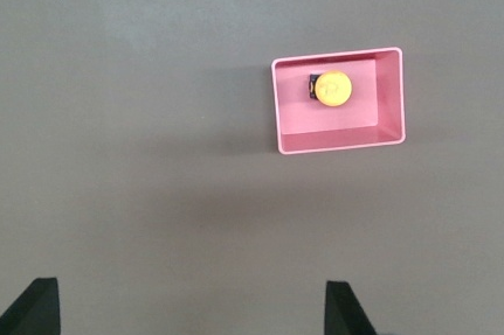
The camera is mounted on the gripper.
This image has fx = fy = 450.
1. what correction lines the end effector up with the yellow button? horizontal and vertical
Right 13 cm and up 6 cm
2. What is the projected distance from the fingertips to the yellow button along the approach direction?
33 cm
